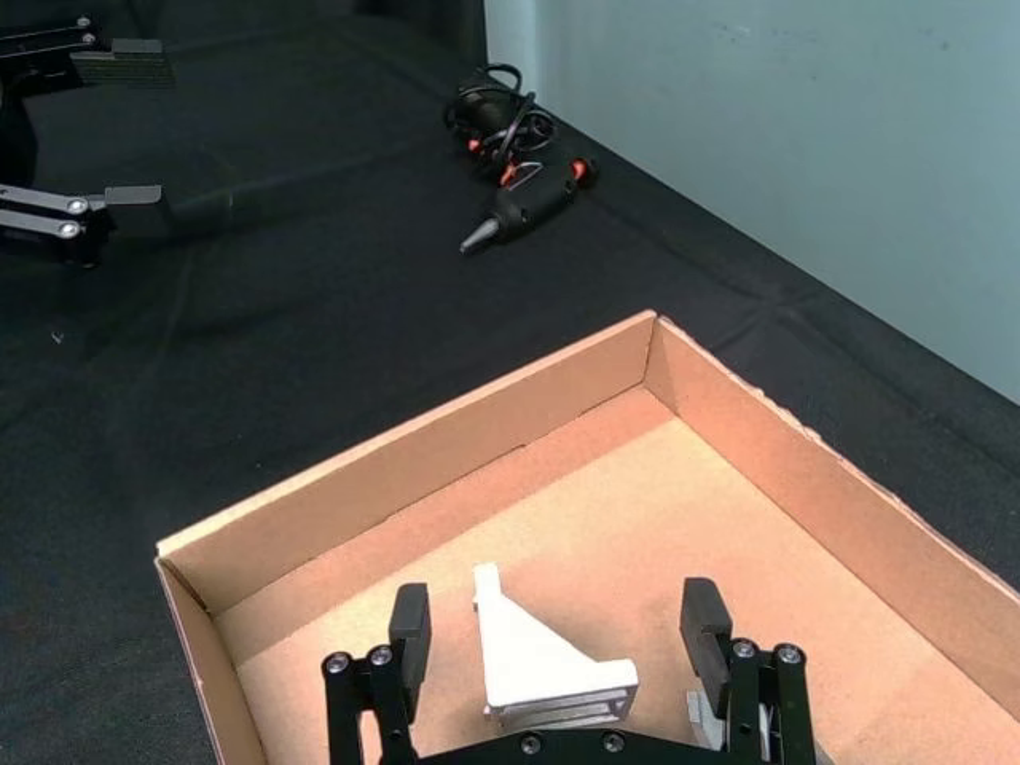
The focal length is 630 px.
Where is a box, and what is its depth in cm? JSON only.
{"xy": [614, 470], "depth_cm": 25.2}
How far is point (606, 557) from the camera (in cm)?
22.6
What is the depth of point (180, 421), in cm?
27.0
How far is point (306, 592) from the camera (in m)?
0.215
